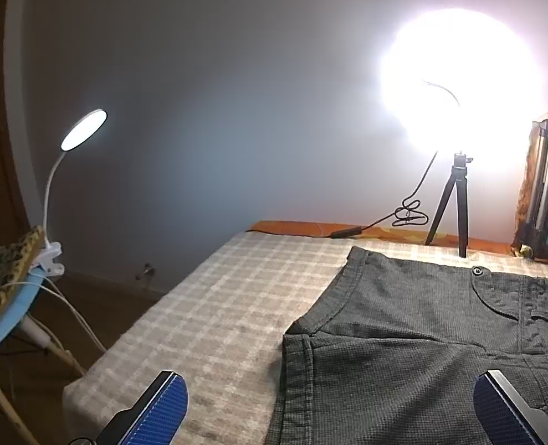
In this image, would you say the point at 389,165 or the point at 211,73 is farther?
the point at 211,73

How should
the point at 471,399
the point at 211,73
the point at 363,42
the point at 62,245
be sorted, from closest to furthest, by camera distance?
the point at 471,399
the point at 363,42
the point at 211,73
the point at 62,245

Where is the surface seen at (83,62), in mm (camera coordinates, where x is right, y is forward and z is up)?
(-679, 958, 575)

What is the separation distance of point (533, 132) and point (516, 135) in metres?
0.04

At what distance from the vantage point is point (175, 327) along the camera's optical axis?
494mm

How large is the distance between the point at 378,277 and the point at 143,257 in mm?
907

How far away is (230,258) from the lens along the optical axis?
69.2cm

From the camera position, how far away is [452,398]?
27.4cm

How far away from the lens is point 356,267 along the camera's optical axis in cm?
55.3

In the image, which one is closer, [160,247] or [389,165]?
[389,165]

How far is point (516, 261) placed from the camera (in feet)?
1.82

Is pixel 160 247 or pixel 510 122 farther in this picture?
pixel 160 247

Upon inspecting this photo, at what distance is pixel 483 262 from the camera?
1.852 ft

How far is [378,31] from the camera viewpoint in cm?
59.2

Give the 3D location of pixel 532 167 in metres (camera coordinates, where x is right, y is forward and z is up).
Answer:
(0.518, 0.545, 0.136)

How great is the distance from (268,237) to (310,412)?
486mm

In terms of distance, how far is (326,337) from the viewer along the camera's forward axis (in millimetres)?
383

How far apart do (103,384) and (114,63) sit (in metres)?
0.93

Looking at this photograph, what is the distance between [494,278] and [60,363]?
1.07 metres

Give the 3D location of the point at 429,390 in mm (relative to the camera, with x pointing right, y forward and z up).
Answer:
(150, 280, -164)

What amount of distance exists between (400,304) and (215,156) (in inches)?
23.74

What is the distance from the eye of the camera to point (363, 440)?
0.24 m

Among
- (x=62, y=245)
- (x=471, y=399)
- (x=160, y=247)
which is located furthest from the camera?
(x=62, y=245)
